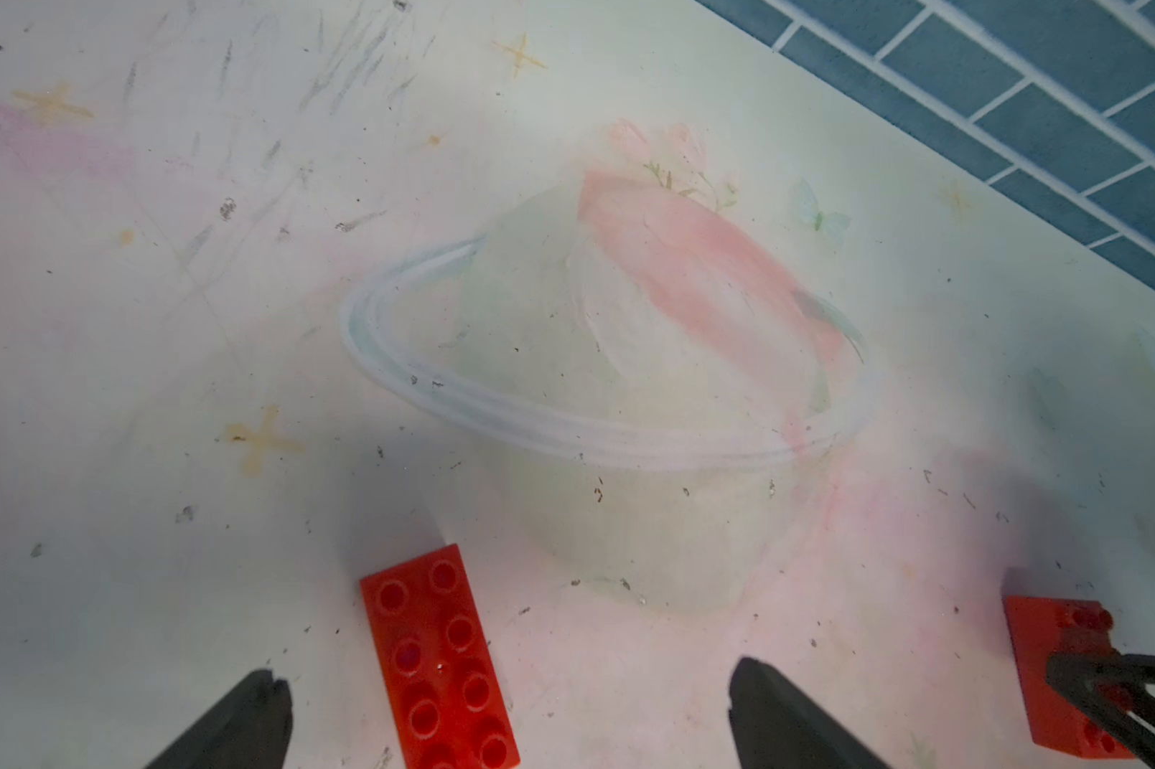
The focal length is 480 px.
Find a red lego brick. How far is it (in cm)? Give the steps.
Position in the image: (438, 672)
Edges: (388, 692), (491, 661)
Apparent size = √((491 - 388)² + (692 - 661)²) = 108 px
Physical size ≈ 3.1 cm
Distance = focal length · physical size / apparent size = 480 · 3.1 / 108 = 13.8 cm
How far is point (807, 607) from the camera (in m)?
0.212
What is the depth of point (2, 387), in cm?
14.4
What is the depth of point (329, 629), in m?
0.153
